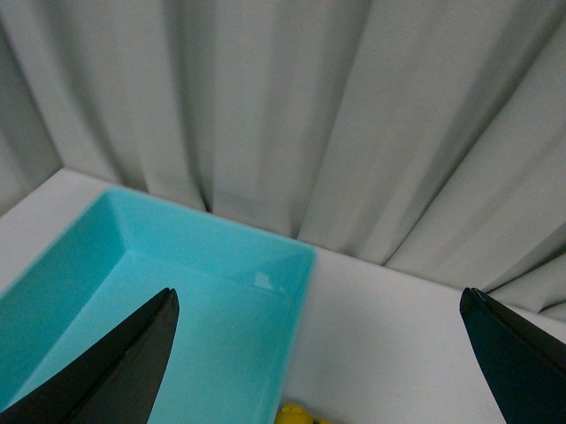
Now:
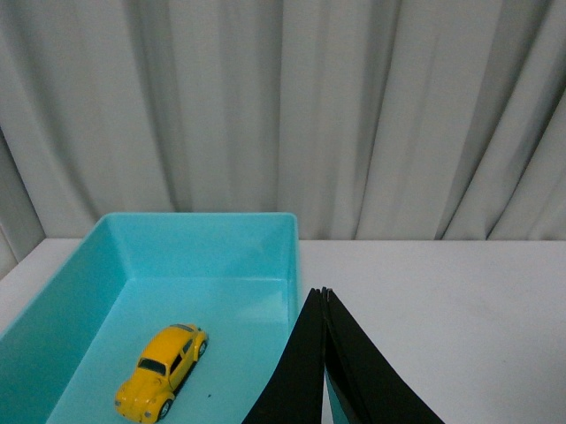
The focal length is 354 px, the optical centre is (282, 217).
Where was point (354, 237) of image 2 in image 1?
[384, 263]
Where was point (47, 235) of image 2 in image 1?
[63, 164]
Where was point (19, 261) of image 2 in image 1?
[28, 194]
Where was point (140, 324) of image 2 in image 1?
[124, 314]
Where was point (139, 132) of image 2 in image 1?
[161, 97]
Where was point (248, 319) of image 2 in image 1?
[236, 342]
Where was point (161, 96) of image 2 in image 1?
[194, 59]
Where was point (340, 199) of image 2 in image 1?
[383, 227]
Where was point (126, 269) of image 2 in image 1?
[127, 242]
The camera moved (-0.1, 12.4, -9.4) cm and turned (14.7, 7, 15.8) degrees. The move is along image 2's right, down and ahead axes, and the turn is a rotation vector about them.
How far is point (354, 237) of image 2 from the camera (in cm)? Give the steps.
Match in image 1: (384, 263)
Lens distortion: small
With the camera's turn undone = (384, 263) rotated by (-14.7, -7, -15.8) degrees = (365, 331)
Shift in y = 331 - 237 = 94 px
Pixels from centre = 331 - 217 = 114 px
Depth = (focal length · move down - pixels from centre · move ahead) / shift = (354 · 12.4 - 114 · (-9.4)) / 94 = (4389.6 - (-1071.6)) / 94 = 5461.2 / 94 = 58.1 cm
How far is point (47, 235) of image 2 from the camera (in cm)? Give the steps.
Match in image 1: (63, 164)
Lens distortion: small
With the camera's turn undone = (63, 164) rotated by (-14.7, -7, -15.8) degrees = (0, 329)
Shift in y = 329 - 235 = 94 px
Pixels from centre = 329 - 217 = 112 px
Depth = (focal length · move down - pixels from centre · move ahead) / shift = (354 · 12.4 - 112 · (-9.4)) / 94 = (4389.6 - (-1052.8)) / 94 = 5442.4 / 94 = 57.9 cm
